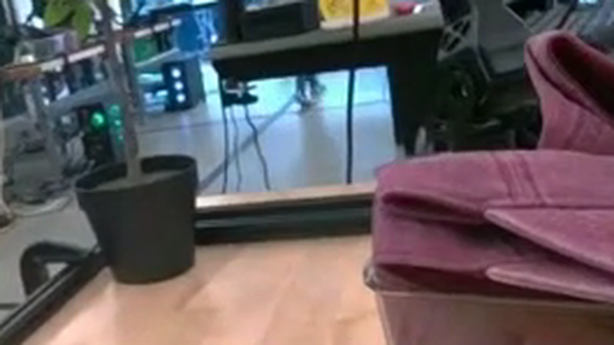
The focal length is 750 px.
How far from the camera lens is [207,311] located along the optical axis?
617 mm

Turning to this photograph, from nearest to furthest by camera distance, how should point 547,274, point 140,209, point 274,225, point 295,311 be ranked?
point 547,274 → point 295,311 → point 140,209 → point 274,225

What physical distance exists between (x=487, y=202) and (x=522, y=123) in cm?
38.9

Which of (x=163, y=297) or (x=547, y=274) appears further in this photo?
(x=163, y=297)

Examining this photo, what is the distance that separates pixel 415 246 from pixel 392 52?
2.938ft

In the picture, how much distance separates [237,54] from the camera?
1352 millimetres

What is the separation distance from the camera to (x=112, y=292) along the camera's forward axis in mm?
685

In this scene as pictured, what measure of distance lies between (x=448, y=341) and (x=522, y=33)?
0.408m

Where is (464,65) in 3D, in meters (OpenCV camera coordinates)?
(0.127, -0.087, 0.677)

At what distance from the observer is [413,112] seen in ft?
3.955

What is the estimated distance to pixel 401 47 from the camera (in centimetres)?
118.3

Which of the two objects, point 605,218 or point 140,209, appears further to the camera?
point 140,209

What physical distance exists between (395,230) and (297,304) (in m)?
0.291

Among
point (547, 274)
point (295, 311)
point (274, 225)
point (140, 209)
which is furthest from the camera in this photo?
point (274, 225)

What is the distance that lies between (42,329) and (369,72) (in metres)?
0.748

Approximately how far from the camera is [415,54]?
1175mm

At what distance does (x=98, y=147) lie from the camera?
17.417 feet

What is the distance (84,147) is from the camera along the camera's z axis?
528.9 centimetres

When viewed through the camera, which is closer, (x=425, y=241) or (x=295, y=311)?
(x=425, y=241)

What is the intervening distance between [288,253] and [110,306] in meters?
0.180

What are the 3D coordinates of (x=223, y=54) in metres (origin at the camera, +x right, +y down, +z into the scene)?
(-0.154, -0.211, 1.372)

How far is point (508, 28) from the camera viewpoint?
0.690 metres

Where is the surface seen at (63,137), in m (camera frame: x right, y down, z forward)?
(-1.728, -0.256, 5.189)
